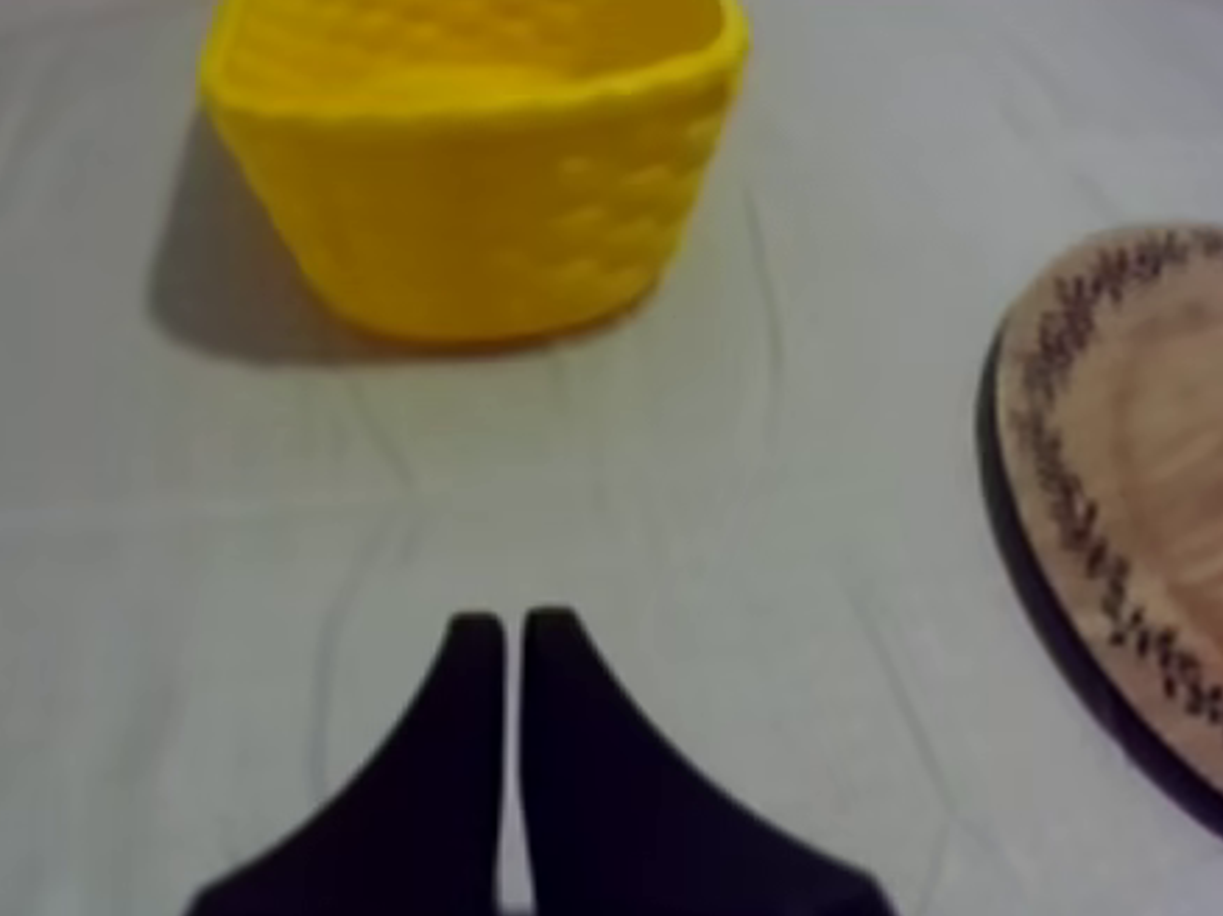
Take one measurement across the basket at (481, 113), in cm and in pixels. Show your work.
Actual size ≈ 17.1 cm
Opposite edges: (216, 132), (721, 132)
Size in pixels = 721 - 216 = 505 px
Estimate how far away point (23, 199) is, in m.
0.505
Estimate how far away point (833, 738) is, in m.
0.297
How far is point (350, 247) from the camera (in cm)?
36.7
